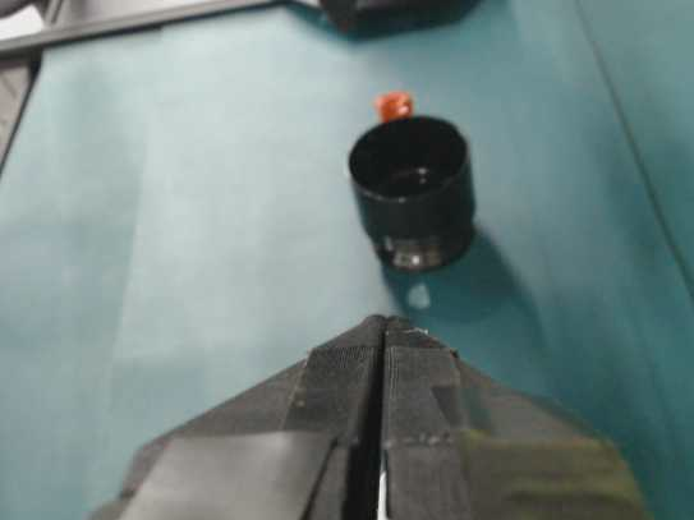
- the holder depth (from camera): 513 mm
- the holder span across: 66 mm
